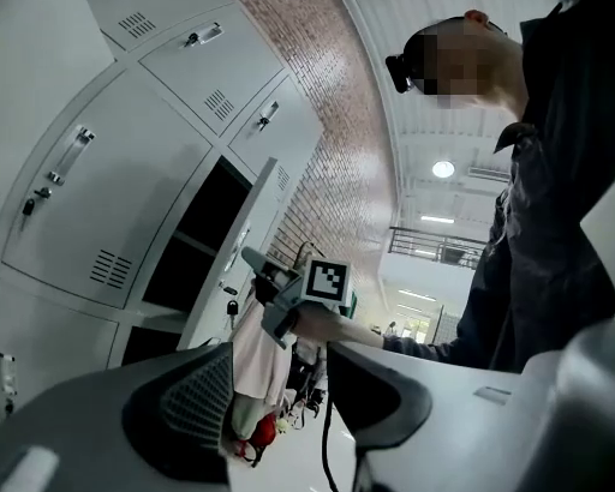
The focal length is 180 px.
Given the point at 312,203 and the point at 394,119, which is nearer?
the point at 312,203

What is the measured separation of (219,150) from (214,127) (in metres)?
0.057

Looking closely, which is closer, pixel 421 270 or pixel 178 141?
pixel 178 141

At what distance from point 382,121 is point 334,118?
2.477 metres

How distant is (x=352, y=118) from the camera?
6.691 ft

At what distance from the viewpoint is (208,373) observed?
0.060 metres

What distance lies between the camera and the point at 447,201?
16.068 ft

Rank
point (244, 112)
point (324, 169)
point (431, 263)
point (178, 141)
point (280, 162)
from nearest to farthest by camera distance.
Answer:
point (178, 141), point (244, 112), point (280, 162), point (324, 169), point (431, 263)

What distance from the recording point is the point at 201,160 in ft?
1.145

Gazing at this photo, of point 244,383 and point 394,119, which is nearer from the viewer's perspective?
point 244,383

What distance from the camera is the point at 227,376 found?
7.7 centimetres

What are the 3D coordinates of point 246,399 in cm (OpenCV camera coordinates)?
(-28.2, 76.2, 69.0)

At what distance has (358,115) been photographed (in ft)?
7.189

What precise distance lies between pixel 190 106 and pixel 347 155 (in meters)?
2.035

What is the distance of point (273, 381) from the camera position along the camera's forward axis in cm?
75.2

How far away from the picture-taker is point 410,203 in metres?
5.839

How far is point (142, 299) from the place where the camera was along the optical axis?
27.9 centimetres

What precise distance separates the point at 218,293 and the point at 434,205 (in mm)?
6705

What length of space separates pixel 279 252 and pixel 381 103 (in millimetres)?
3948

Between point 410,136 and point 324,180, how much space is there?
400.7 cm

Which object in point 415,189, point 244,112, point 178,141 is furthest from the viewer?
point 415,189

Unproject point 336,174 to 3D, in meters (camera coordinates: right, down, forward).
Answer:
(0.319, -0.758, 1.878)

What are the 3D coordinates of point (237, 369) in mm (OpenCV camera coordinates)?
(-331, 601, 726)
